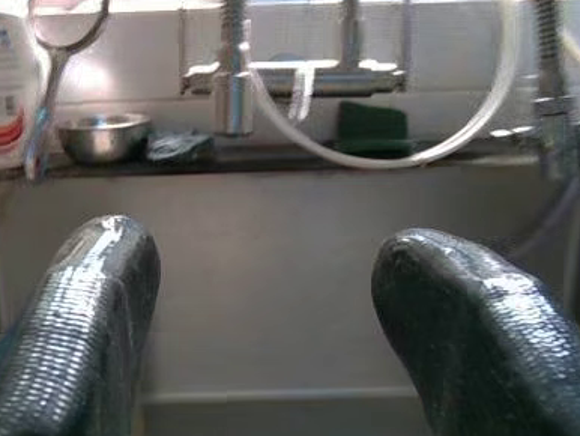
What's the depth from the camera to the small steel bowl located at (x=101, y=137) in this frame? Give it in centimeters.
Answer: The small steel bowl located at (x=101, y=137) sits about 49.8 cm away.
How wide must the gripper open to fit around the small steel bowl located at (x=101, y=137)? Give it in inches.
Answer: That'd be about 2.8 in.
